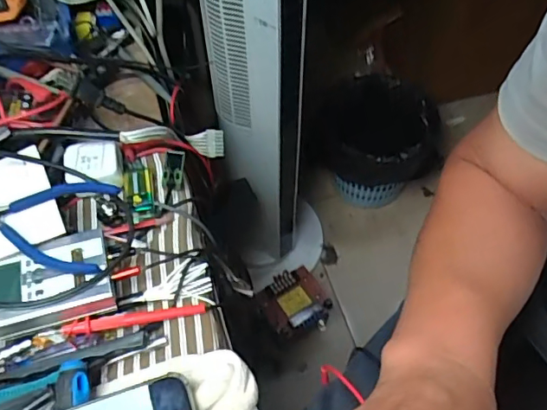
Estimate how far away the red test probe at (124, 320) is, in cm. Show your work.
Opposite edges: (60, 331), (207, 306)
True size ≈ 11.7 cm
Size in pixels = sqrt((207 - 60)^2 + (331 - 306)^2) = 149 px
Focal length ≈ 510 px
Depth = focal length * true size / size in pixels = 510 * 11.7 / 149 = 40.0 cm
